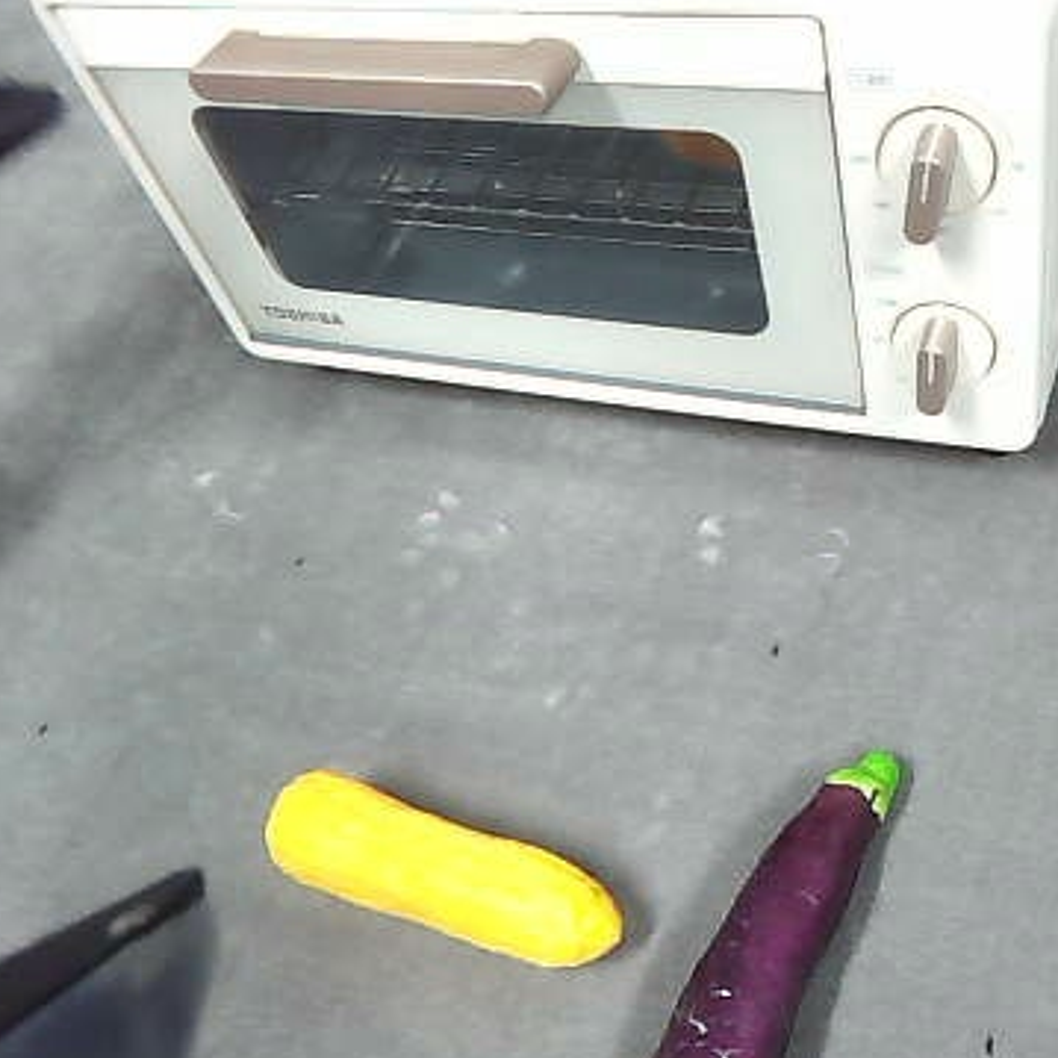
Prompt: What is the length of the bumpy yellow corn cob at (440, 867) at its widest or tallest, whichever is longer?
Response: about 13.2 centimeters

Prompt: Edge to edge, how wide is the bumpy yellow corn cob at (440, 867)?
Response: about 3.5 centimeters

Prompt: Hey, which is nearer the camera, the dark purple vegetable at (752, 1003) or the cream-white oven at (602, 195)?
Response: the dark purple vegetable

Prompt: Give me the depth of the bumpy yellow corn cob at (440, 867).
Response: about 43.1 centimeters

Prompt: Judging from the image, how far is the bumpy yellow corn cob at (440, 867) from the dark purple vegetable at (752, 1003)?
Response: about 11.3 centimeters

